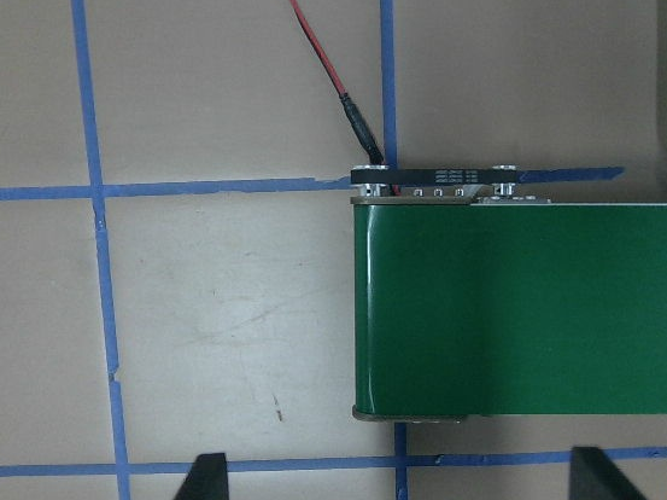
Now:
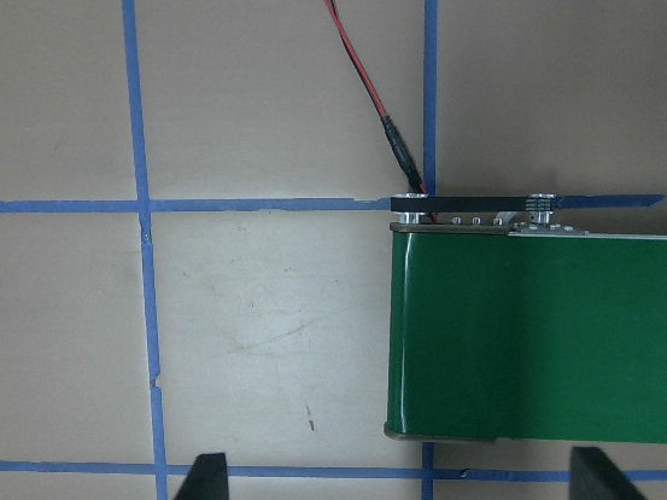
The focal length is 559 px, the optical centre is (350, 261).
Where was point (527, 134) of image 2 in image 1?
[488, 108]
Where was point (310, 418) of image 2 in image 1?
[277, 408]
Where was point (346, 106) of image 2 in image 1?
[304, 84]
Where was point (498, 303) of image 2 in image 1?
[463, 275]
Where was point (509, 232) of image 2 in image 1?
[472, 202]
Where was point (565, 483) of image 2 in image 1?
[541, 467]
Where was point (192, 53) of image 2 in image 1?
[144, 32]
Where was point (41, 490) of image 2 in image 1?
out of view
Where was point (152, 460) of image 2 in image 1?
[113, 460]
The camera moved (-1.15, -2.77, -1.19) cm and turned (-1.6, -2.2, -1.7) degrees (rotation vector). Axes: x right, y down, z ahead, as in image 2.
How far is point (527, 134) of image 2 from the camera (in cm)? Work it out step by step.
Match in image 1: (488, 108)
Lens distortion: small
With the camera's turn undone = (488, 108) rotated by (1.6, 2.2, 1.7) degrees = (517, 94)
Parallax in y = 94 - 134 = -40 px
Pixels from centre = 94 - 261 = -167 px
Depth = (focal length · move down - pixels from centre · move ahead) / parallax = (559 · (-2.77) - (-167) · (-1.19)) / (-40) = (-1548.43 - 198.73) / (-40) = -1747.16 / (-40) = 43.7 cm
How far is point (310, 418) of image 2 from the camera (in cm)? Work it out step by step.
Match in image 1: (277, 408)
Lens distortion: small
With the camera's turn undone = (277, 408) rotated by (1.6, 2.2, 1.7) degrees = (295, 389)
Parallax in y = 389 - 418 = -29 px
Pixels from centre = 389 - 261 = 128 px
Depth = (focal length · move down - pixels from centre · move ahead) / parallax = (559 · (-2.77) - 128 · (-1.19)) / (-29) = (-1548.43 - (-152.32)) / (-29) = -1396.11 / (-29) = 48.1 cm
